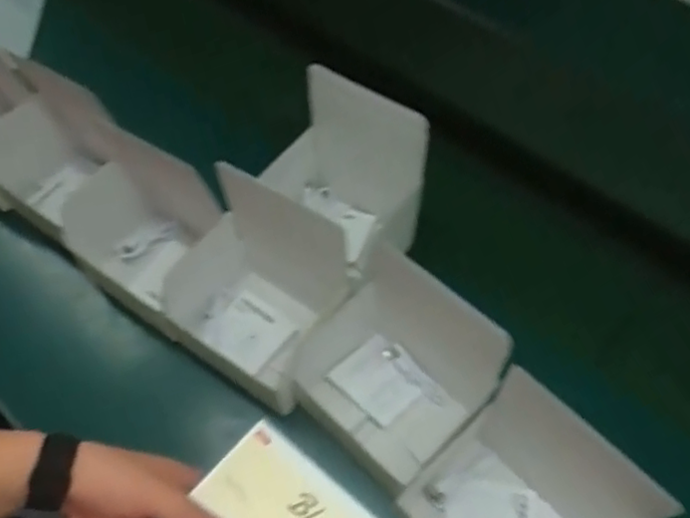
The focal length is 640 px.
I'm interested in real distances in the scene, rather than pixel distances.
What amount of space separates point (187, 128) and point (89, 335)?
699 millimetres

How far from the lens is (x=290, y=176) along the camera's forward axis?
2.423 ft

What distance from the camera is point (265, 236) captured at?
64.3 cm

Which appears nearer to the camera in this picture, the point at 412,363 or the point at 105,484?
the point at 105,484

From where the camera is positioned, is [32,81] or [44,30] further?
[44,30]

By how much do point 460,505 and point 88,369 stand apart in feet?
1.60

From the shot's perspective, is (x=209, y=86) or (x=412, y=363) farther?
(x=209, y=86)

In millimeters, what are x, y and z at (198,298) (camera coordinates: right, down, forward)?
(-157, 42, 681)

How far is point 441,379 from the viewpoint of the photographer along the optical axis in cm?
64.6

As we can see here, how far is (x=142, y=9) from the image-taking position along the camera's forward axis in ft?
3.58

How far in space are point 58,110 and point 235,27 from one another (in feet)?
1.86

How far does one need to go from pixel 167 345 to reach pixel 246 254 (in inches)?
5.63

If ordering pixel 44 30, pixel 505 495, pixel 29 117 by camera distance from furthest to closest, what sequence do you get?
pixel 44 30
pixel 29 117
pixel 505 495

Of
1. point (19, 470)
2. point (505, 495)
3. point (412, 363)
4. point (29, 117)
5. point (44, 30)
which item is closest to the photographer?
point (19, 470)

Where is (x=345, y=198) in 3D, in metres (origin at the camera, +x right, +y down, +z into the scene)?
(0.001, -0.072, 0.761)

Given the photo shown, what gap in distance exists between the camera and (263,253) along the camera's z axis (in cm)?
67.4

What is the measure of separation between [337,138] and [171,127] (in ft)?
2.44

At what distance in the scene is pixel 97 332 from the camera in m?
0.76

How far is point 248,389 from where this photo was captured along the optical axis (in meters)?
0.64

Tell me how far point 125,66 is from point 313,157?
2.119 feet

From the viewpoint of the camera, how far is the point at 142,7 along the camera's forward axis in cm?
108.6

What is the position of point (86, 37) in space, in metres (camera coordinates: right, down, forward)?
(-0.456, -0.390, 1.121)

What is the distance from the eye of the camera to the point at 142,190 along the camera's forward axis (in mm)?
708
